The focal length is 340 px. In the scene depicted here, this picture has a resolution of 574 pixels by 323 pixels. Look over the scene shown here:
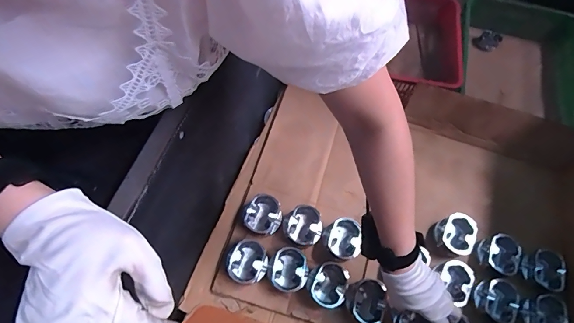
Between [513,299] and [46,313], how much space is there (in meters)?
0.70

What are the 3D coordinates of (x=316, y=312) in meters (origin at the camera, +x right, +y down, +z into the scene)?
(0.054, 0.271, 0.611)

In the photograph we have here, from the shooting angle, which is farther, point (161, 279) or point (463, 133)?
point (463, 133)

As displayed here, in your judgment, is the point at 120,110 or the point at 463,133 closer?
the point at 120,110

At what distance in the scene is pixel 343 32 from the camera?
232mm

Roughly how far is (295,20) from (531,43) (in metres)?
1.47

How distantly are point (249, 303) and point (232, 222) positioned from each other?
15.6 centimetres

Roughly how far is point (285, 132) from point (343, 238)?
26.3 centimetres

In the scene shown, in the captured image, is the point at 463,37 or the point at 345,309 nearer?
the point at 345,309

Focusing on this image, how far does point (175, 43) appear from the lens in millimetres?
250

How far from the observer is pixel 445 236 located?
0.67 m

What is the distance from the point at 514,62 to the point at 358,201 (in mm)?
1028

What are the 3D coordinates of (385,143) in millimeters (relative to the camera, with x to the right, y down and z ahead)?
(108, -20, 374)

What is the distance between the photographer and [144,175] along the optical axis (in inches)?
13.06

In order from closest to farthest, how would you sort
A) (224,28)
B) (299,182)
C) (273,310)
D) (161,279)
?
(224,28) < (161,279) < (273,310) < (299,182)

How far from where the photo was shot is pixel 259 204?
68.1 cm

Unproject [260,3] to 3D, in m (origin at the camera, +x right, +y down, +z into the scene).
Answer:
(-0.015, -0.091, 0.197)

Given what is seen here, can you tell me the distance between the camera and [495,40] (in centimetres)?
128.2

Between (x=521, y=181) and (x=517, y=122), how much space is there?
0.13 metres

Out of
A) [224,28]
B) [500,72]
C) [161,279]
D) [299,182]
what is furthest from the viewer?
[500,72]

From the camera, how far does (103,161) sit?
36.7 cm

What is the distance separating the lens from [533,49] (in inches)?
50.86

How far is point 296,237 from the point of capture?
0.66 m
